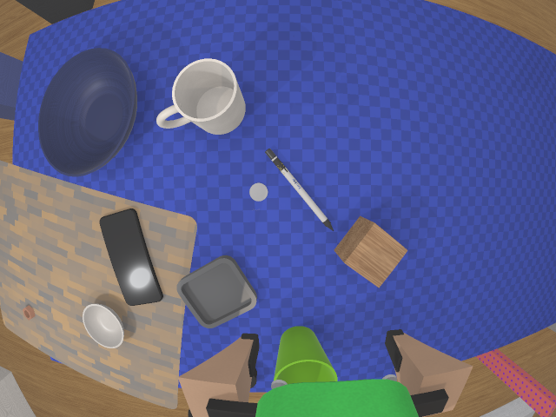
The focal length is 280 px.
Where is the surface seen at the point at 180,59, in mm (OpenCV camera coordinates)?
(-144, -214, 349)

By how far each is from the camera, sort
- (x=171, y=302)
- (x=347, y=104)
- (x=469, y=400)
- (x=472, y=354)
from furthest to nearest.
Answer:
(x=469, y=400)
(x=472, y=354)
(x=171, y=302)
(x=347, y=104)

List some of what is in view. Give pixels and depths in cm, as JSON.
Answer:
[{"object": "phone", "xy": [130, 258], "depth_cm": 37.2}, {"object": "pen", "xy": [299, 188], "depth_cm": 36.4}, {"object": "tray", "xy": [217, 292], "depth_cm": 38.5}, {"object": "coin", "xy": [258, 192], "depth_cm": 37.1}, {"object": "cup", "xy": [301, 350], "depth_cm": 31.8}, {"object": "cube", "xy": [370, 251], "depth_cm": 32.3}]

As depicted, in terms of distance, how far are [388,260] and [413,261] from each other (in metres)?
0.096

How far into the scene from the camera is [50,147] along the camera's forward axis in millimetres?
310

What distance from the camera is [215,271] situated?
1.250 feet

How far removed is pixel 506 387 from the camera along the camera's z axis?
4.930 feet

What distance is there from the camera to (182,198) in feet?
1.221

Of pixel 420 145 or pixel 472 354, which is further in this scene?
pixel 472 354

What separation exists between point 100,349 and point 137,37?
0.536 m

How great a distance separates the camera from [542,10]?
1128 millimetres

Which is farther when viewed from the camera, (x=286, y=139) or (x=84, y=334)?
(x=84, y=334)

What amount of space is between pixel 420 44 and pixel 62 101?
563 millimetres

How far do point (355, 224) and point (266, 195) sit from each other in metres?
0.128

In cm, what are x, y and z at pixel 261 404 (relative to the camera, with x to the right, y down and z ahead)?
(-0.6, 5.5, 6.6)

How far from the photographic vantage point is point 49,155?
11.87 inches

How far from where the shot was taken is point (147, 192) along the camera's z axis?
14.57 inches

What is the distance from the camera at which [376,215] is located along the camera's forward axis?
14.93 inches
